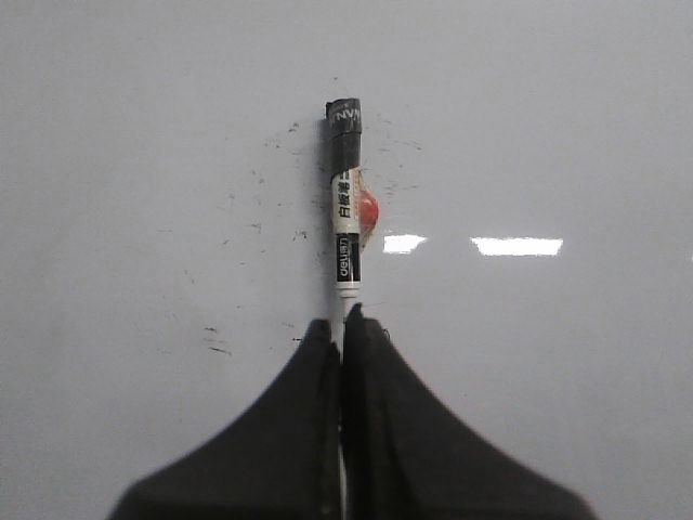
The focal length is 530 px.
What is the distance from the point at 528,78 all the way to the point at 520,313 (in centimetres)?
14.8

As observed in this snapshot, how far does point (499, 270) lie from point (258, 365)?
160 millimetres

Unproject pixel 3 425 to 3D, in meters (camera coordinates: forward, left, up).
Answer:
(0.325, 0.209, -0.115)

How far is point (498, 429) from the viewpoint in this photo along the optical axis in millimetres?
321

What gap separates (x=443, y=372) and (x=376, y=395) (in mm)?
248

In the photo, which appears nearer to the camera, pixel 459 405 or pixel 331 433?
pixel 331 433

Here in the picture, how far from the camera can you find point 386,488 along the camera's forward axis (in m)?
0.068

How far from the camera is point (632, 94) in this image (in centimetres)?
33.7

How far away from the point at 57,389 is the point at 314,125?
8.92 inches

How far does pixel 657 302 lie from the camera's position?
1.069ft

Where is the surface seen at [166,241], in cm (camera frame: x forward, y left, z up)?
(33.4, 11.3, -0.3)

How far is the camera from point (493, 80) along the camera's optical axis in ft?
1.112

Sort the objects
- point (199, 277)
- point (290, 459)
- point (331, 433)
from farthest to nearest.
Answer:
point (199, 277), point (331, 433), point (290, 459)

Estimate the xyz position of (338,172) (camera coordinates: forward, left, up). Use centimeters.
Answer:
(30.3, 0.5, 3.6)

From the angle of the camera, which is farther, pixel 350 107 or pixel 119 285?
pixel 119 285

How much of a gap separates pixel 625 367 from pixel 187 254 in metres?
0.276

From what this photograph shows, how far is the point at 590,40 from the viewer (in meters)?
0.340

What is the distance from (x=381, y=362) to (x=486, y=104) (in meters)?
0.273

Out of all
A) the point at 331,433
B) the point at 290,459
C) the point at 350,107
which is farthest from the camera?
the point at 350,107

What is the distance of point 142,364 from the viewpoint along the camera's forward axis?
12.87 inches

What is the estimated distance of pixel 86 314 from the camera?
33.0 cm

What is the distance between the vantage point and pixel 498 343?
12.79 inches
